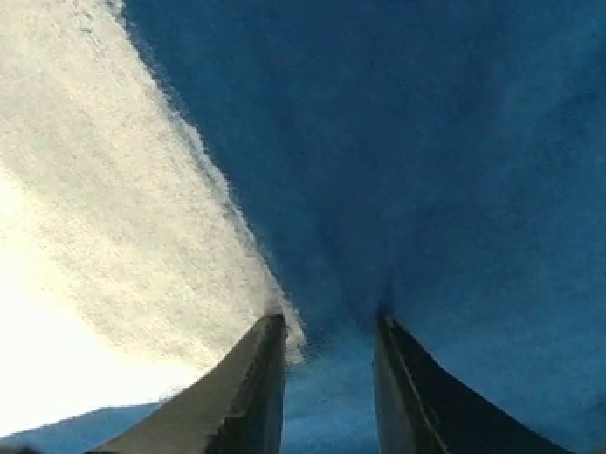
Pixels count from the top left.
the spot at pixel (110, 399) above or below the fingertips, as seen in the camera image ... Below
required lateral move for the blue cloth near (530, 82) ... Right
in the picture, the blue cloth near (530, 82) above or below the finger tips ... Above
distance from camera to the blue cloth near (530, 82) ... 11.9 centimetres
